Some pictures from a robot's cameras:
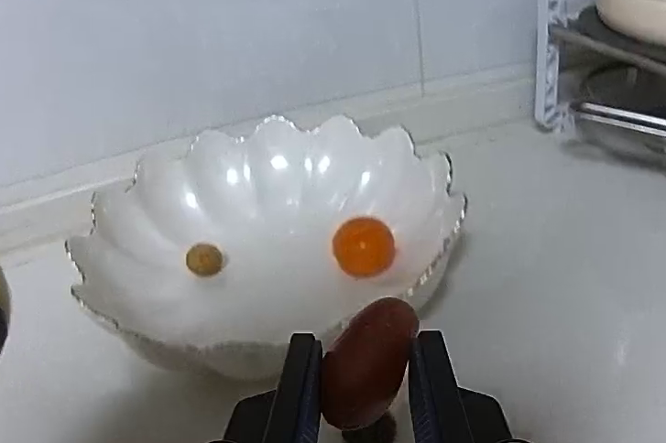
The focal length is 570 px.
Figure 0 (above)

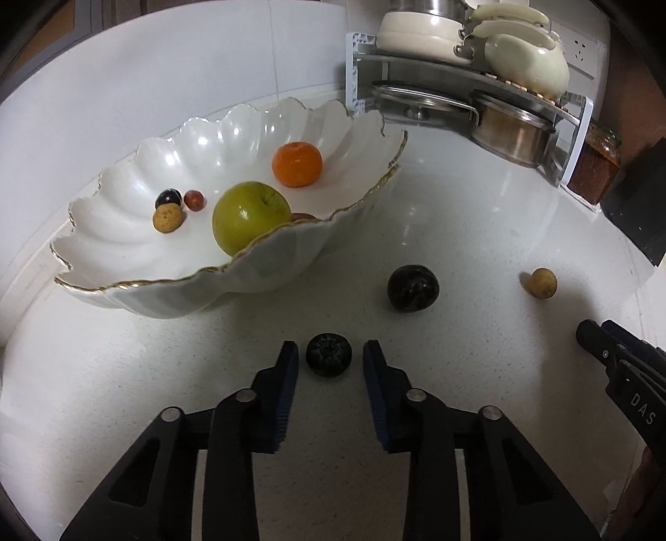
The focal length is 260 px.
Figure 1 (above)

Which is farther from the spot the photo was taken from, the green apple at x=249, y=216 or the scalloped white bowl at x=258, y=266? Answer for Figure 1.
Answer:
the green apple
